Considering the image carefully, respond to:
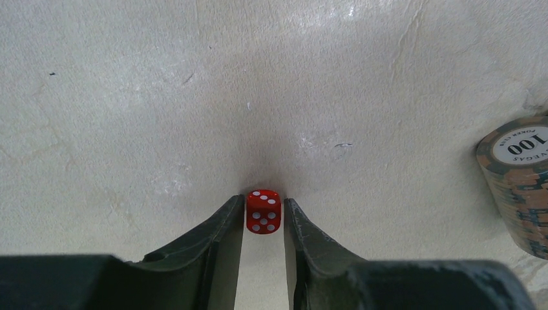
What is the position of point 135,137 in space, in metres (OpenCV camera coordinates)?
(-0.069, -0.009, 0.135)

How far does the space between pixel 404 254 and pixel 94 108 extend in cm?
19.9

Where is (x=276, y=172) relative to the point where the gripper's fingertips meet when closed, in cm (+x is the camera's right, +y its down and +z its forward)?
(0.7, -1.6, 0.1)

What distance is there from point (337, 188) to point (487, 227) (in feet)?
0.360

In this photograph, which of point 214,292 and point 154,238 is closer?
point 214,292

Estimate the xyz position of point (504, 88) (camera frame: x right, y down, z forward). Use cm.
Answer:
(11.5, -3.5, 14.0)

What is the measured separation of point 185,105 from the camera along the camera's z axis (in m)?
0.130

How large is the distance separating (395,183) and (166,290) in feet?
0.465

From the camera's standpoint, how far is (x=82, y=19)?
11.2 centimetres

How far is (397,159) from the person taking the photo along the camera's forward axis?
0.499ft

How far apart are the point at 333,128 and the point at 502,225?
138mm

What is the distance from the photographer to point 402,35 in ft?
0.409

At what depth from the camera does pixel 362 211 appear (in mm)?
165

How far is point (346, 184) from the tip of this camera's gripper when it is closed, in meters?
0.047

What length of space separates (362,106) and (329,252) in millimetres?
84

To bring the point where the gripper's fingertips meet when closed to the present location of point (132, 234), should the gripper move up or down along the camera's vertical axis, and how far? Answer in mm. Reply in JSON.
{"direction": "down", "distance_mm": 20}

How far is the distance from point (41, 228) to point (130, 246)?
47 millimetres

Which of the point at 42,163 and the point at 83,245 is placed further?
the point at 83,245

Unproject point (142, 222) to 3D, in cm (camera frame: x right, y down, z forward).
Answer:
(-7.6, 3.7, 15.6)

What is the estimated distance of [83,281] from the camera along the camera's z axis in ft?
0.102

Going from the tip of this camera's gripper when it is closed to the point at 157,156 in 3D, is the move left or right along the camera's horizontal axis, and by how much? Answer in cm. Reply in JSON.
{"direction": "left", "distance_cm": 5.3}

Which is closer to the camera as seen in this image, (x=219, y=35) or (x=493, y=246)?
(x=219, y=35)

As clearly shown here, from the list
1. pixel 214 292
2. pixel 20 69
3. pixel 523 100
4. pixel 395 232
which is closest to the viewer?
pixel 214 292

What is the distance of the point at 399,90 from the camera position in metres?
0.136

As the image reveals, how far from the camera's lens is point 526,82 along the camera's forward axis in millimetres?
139

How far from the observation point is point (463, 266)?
3.3 cm

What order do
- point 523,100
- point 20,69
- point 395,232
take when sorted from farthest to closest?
point 395,232
point 523,100
point 20,69
